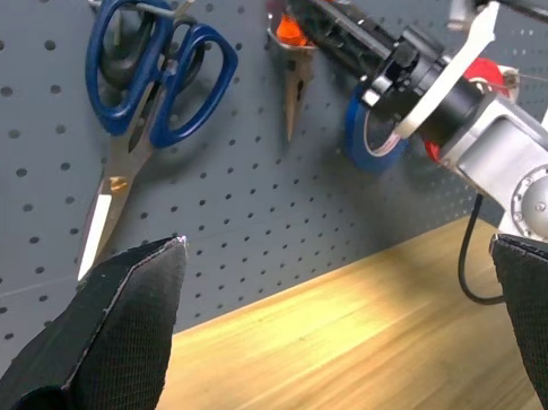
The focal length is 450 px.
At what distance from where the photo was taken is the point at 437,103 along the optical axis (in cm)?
27.3

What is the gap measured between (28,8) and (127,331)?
0.794 ft

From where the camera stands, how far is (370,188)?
51.6 centimetres

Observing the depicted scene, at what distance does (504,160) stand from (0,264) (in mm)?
333

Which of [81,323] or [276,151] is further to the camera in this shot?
[276,151]

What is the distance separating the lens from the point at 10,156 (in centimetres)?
27.4

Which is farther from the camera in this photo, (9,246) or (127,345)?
(9,246)

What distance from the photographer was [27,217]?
0.974 ft

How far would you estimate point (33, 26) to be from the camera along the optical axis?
0.826 feet

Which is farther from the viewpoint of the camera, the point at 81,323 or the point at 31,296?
the point at 31,296

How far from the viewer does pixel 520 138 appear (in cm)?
25.9

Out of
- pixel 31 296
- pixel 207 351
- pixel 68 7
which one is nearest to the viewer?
pixel 68 7

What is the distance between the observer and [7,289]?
31.6 centimetres

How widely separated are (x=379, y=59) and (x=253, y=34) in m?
0.100

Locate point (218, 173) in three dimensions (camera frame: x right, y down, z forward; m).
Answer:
(-0.045, -0.026, 0.370)

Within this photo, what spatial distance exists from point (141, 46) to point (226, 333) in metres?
0.262

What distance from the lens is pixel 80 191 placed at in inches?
12.10

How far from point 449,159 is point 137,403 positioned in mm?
258

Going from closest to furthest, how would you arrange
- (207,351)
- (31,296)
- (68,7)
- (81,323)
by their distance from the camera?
(81,323)
(68,7)
(31,296)
(207,351)

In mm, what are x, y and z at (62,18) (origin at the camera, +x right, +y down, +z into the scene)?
(-119, -106, 258)

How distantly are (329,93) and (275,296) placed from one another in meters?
0.206

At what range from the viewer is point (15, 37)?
0.250 m

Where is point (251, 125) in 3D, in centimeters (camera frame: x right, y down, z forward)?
(-1.8, -6.4, 36.3)
